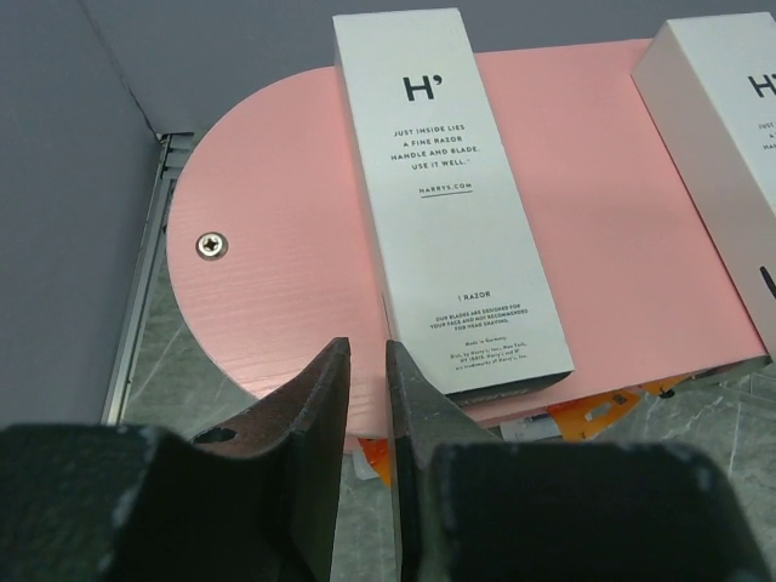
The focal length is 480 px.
- Robot, how far forward along the gripper's axis is the pink board at x=650, y=308 from your fingertips?
- 0.044 m.
- Robot, how far forward along the gripper's axis is the tall white box at x=469, y=308 from your fingertips?
- 0.019 m.
- Does the pink board at x=650, y=308 lie left or right of the jaws?
- Right.
- is it lined up with the tall white box at x=469, y=308 within 0.021 m or not
- No.
